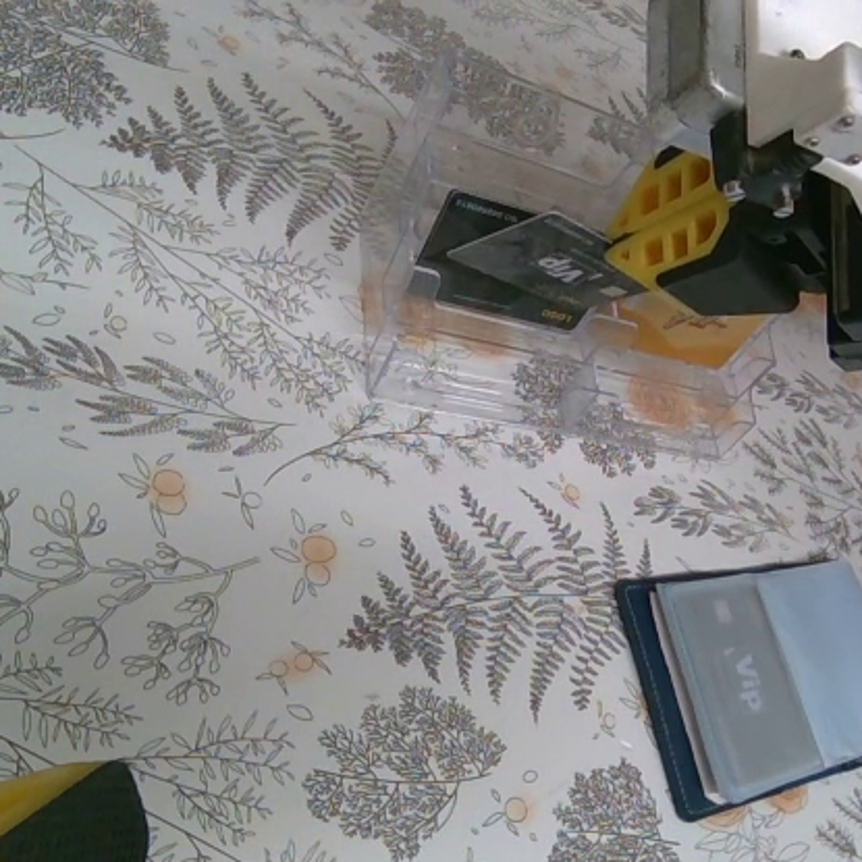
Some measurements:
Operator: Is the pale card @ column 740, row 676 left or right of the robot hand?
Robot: Right.
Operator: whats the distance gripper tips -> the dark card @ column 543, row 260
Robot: 27.3 centimeters.
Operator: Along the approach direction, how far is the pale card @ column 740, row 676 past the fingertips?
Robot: 22.5 centimeters.
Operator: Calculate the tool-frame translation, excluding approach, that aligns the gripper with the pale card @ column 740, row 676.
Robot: 9.8 centimeters to the right / 16.0 centimeters down.
